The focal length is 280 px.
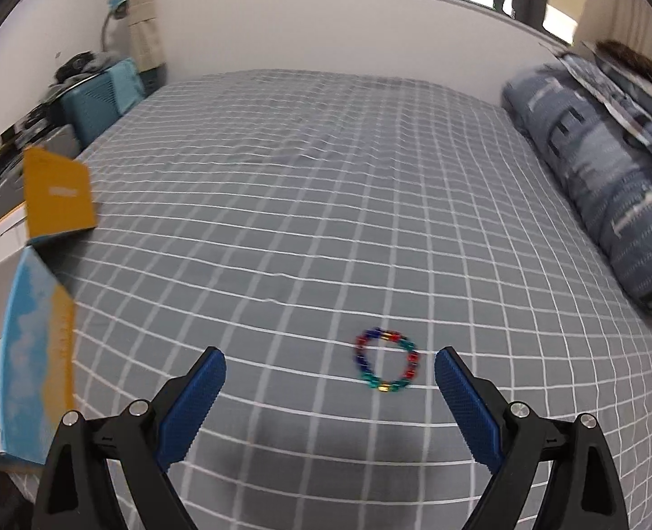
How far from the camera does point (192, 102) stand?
2.456ft

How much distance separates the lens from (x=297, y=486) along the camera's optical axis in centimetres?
16.7

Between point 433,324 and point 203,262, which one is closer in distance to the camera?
point 433,324

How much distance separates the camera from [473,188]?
0.480 metres

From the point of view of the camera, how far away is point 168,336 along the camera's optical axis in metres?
0.250

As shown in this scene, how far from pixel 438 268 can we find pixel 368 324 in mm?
127

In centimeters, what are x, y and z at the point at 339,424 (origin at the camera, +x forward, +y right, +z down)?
(20.4, 1.1, 13.2)

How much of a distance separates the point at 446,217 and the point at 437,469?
1.170 feet

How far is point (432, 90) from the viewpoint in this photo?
0.767 metres

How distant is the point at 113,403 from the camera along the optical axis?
192mm

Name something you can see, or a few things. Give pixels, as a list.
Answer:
- multicoloured bead bracelet [385, 360]
- folded blue quilt [596, 171]

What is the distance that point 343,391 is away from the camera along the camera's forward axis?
0.736 feet

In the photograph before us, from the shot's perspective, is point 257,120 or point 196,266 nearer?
point 196,266

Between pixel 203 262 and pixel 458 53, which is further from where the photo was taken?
pixel 458 53

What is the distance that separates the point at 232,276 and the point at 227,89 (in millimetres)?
818

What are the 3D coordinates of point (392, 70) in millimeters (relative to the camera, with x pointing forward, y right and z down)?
(805, 233, -703)

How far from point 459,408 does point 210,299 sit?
26.9cm

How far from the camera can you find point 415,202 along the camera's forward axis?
1.417ft
